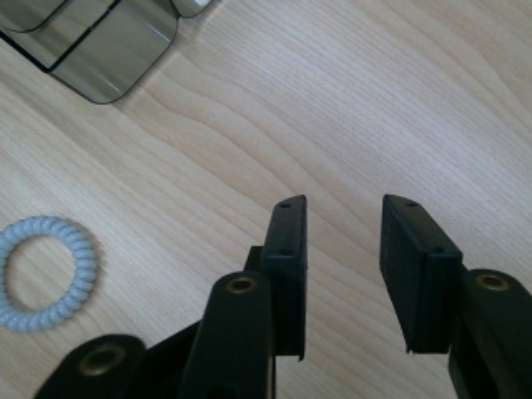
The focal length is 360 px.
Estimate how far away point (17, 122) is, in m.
0.183
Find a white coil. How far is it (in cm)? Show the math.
Location: (22, 321)
Opposite edges: (27, 220), (49, 327)
Size in pixels = √((49 − 27)² + (327 − 220)²) = 109 px
True size ≈ 5.1 cm
Depth = focal length × true size / size in pixels = 360 × 5.1 / 109 = 16.8 cm
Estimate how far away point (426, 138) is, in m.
0.187
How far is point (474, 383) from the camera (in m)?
0.065
